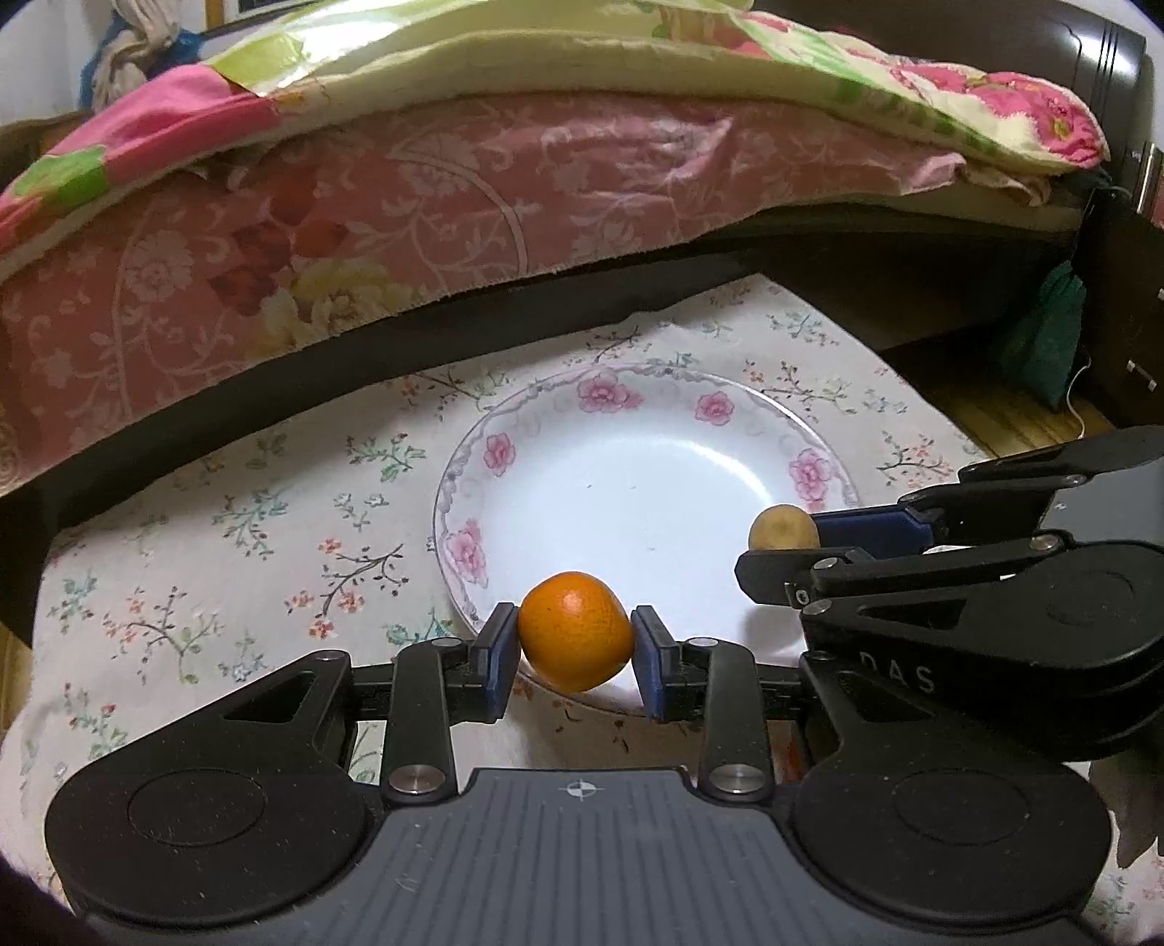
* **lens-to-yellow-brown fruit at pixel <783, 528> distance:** 6.8 inches
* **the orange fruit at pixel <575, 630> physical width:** 1.2 inches
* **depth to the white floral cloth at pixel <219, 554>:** 9.1 inches
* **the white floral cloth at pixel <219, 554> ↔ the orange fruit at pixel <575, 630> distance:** 8.1 inches
